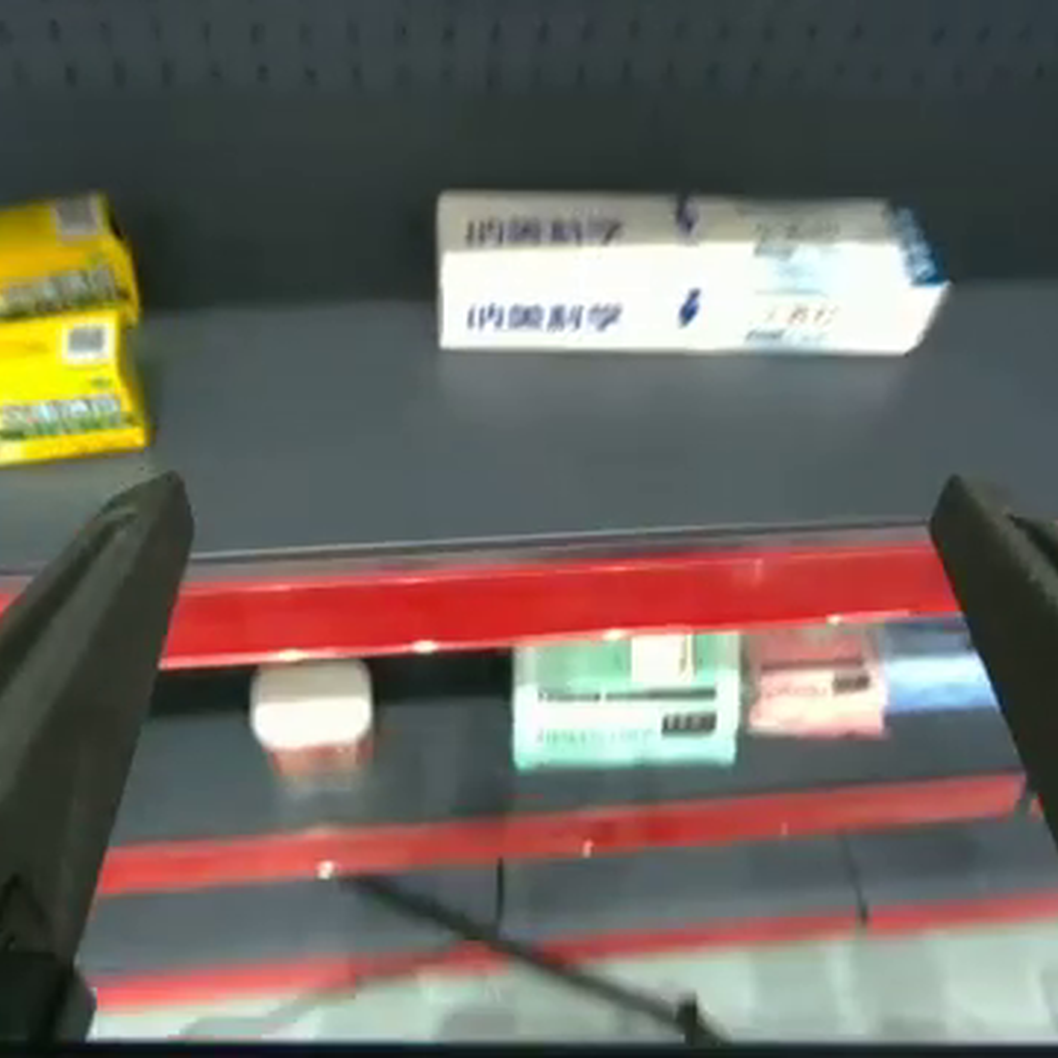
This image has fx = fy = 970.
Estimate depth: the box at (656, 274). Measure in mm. 402
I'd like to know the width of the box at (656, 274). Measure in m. 0.065
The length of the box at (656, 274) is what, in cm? 21.3
